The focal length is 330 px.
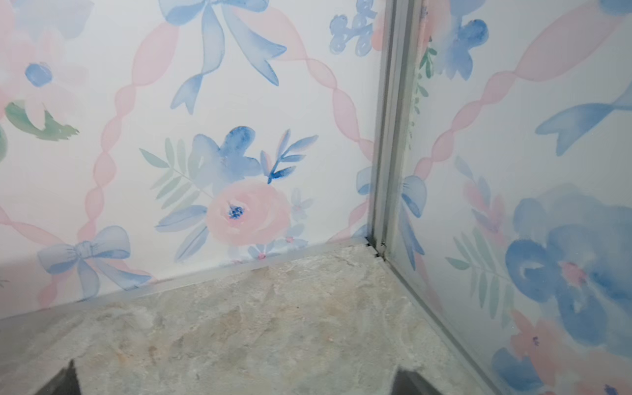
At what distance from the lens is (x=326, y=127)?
539 millimetres

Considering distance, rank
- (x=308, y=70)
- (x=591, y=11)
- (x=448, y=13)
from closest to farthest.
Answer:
1. (x=591, y=11)
2. (x=448, y=13)
3. (x=308, y=70)

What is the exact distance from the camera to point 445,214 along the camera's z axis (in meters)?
0.512

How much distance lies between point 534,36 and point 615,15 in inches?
2.34

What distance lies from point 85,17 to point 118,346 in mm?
406

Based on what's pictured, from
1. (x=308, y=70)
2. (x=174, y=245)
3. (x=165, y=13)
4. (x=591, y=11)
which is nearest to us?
(x=591, y=11)

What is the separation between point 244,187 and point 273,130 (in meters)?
0.098

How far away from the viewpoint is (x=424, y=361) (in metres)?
0.432

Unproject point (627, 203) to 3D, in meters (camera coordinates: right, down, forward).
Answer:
(0.235, 0.005, 0.326)

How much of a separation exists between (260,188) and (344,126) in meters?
0.163

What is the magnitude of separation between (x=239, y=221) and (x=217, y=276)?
0.093m

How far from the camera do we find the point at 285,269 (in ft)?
1.806

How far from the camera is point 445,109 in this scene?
1.563 ft

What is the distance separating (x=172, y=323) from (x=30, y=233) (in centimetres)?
25.3

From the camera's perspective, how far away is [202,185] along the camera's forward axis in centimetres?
49.8

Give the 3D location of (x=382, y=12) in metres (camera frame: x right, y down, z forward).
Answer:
(0.084, -0.241, 0.496)

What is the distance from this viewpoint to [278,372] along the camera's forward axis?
1.326ft

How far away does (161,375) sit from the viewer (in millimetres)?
386

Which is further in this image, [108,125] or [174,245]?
[174,245]

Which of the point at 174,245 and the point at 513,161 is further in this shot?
the point at 174,245

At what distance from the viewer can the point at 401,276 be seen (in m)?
0.622

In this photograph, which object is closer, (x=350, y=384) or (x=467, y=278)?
(x=350, y=384)

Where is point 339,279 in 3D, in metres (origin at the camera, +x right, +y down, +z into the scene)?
(0.030, 0.120, 0.539)
